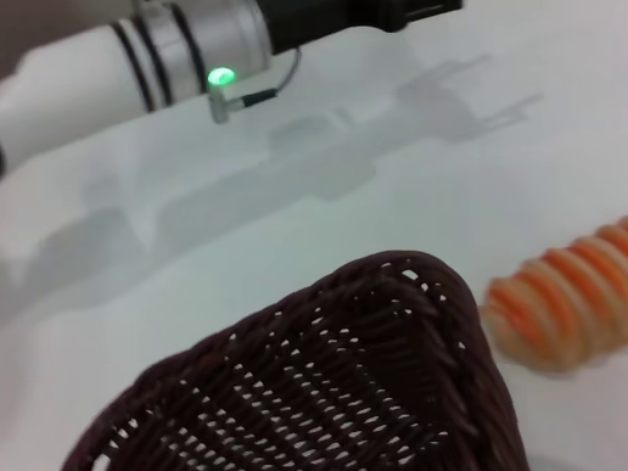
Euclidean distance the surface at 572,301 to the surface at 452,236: 11.8 cm
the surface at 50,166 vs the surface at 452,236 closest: The surface at 452,236
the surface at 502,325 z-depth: 41.1 cm
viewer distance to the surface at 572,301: 38.6 cm
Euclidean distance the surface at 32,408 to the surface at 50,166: 23.6 cm
